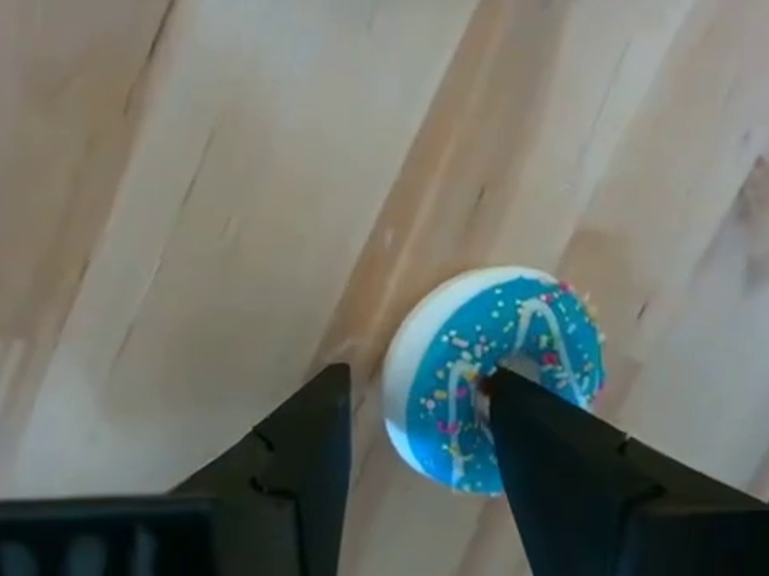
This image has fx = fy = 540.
<question>Does the paler small donut sit on the left-hand side of the gripper in this picture?</question>
<answer>No.</answer>
<question>How far to go forward till I'm level with the paler small donut? Tell me briefly.</question>
<answer>Looks like 0.9cm.</answer>
